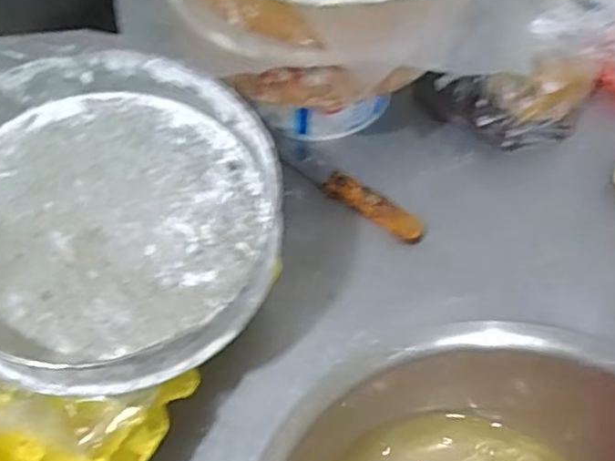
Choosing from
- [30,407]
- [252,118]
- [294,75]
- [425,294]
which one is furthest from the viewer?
[425,294]

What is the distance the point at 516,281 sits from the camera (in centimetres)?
72.0

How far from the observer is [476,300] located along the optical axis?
2.304 ft

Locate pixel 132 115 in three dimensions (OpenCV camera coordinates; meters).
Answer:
(-0.169, -0.110, 0.614)

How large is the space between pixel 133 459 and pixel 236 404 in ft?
0.464

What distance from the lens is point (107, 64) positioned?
591 mm

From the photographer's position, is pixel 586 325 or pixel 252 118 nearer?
pixel 252 118

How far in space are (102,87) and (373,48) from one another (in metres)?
0.263

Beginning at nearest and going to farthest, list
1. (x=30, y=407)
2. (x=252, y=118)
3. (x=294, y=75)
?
(x=30, y=407)
(x=252, y=118)
(x=294, y=75)

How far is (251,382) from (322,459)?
0.381 feet

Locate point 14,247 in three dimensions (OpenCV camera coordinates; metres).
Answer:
(-0.251, 0.014, 0.527)

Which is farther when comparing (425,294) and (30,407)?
(425,294)

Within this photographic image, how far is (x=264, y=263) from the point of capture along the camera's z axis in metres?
0.544

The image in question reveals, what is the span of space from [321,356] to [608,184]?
396 millimetres

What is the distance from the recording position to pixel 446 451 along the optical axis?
601mm

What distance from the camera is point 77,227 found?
1.788ft

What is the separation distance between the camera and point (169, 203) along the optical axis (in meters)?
0.570

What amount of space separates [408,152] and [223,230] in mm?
329

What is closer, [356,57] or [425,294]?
[356,57]

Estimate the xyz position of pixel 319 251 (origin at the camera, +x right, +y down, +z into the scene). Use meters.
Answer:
(0.012, 0.026, 0.738)

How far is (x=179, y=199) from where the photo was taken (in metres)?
0.574

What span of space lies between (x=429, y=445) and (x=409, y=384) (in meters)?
0.061

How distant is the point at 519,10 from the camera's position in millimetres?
725
